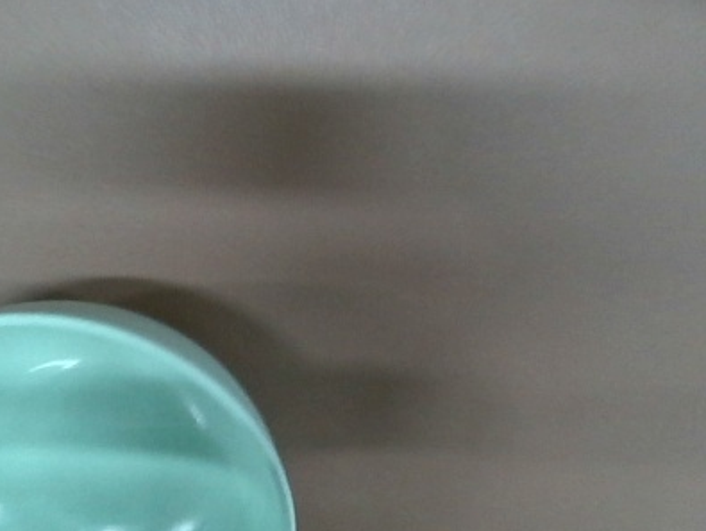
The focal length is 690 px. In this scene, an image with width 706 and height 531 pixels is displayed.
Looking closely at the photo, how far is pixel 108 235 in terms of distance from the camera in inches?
8.37

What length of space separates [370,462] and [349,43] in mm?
140

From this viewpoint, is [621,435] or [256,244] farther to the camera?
[621,435]

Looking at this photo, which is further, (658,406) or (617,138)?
(658,406)

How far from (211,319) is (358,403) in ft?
0.190

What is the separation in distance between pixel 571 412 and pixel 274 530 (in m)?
0.111

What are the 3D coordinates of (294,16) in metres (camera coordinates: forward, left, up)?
(0.199, 0.017, 0.070)

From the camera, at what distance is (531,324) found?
0.763 ft

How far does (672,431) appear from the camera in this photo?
24.9 centimetres

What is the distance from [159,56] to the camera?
0.198 m

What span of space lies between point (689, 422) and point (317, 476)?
0.429ft

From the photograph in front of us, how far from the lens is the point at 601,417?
245mm

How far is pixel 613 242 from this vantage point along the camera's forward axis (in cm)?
22.6

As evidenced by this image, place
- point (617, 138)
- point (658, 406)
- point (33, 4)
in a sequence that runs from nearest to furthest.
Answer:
point (33, 4), point (617, 138), point (658, 406)

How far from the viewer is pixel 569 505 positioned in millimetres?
255

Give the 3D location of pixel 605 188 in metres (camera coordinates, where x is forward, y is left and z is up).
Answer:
(0.221, -0.076, 0.023)

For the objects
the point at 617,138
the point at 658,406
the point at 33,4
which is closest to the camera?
the point at 33,4

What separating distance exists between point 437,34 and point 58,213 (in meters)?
0.125

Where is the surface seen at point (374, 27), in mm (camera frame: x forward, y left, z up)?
(201, -6, 67)

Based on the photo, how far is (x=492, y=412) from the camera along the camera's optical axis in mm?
241

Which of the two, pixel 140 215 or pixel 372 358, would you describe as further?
pixel 372 358

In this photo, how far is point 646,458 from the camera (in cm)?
25.1

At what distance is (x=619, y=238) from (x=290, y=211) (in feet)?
0.338
